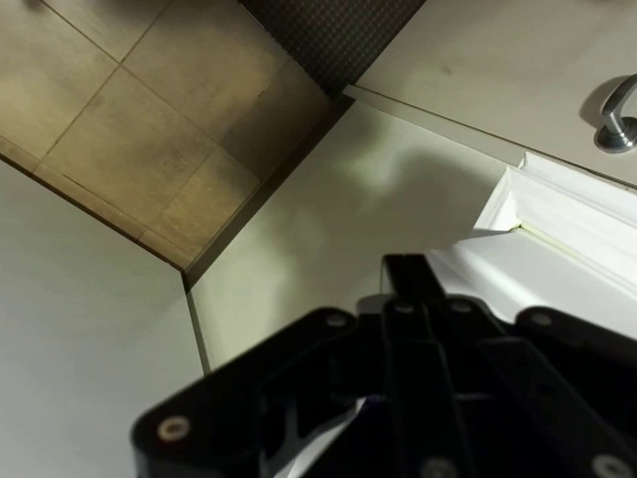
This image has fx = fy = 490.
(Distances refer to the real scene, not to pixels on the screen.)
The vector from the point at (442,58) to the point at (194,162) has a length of 0.80 m.
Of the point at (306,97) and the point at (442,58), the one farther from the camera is the point at (306,97).
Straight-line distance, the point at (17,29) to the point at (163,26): 0.36 m.
